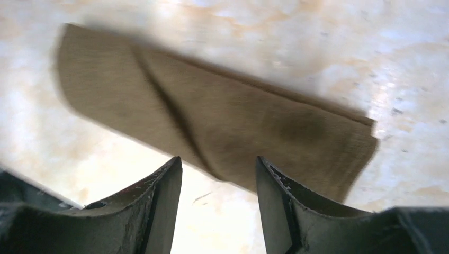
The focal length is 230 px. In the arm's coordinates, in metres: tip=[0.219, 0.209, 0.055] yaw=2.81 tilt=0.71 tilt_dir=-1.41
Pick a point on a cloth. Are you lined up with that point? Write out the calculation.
Cloth: at (218, 118)
Spot straight below the gripper: (231, 148)
Offset right in the image ≈ -0.009 m
Offset up in the image ≈ 0.021 m
Image right, in the arm's axes = (cos(yaw), sin(yaw)) = (cos(2.81), sin(2.81)) = (-0.946, 0.326)
Image up, in the arm's axes = (-sin(yaw), cos(yaw)) = (-0.326, -0.946)
Move = offset right × image right + offset up × image up = -0.009 × (-0.946, 0.326) + 0.021 × (-0.326, -0.946) = (0.002, -0.023) m
Goal = tip + move = (0.219, 0.209) + (0.002, -0.023) = (0.221, 0.186) m
Distance to move = √(0.002² + (-0.023)²) = 0.023 m
Lined up (within 0.02 m)? 0.023 ≥ 0.02, so no
